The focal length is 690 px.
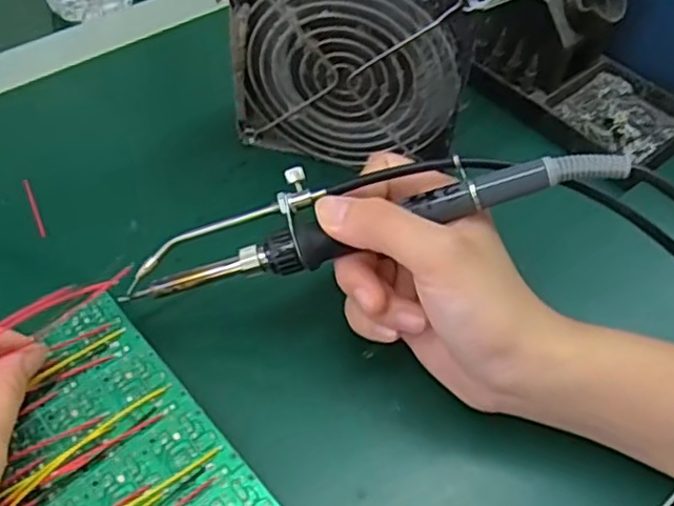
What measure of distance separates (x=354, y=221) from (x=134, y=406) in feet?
0.388

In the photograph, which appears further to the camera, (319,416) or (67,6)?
(67,6)

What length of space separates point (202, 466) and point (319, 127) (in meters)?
0.188

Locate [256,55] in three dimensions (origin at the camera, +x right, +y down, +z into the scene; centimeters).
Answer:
(-4.1, -10.0, 34.8)

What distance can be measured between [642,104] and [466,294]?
24.7cm

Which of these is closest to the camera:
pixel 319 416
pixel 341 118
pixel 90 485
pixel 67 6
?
pixel 90 485

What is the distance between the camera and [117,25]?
0.473 metres

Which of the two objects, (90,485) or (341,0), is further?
(341,0)

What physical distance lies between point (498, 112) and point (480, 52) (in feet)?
0.130

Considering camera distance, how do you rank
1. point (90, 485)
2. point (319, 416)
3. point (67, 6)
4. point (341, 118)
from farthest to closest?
point (67, 6) → point (341, 118) → point (319, 416) → point (90, 485)

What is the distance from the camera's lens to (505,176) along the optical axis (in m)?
0.280

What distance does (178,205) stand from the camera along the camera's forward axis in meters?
0.369

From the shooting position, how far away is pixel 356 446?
293mm

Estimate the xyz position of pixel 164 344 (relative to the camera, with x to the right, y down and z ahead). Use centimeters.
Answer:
(-7.9, 4.2, 31.6)

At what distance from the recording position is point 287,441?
0.964 ft

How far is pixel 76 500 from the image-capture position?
261 millimetres

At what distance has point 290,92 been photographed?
363 millimetres

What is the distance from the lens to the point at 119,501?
262 mm

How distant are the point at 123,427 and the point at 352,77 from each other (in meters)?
0.195

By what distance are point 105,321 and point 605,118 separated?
31.1 centimetres

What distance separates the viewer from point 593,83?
442 millimetres

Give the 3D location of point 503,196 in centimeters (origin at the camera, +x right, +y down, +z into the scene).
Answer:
(6.6, -2.3, 27.8)

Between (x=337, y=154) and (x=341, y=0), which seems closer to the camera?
(x=341, y=0)
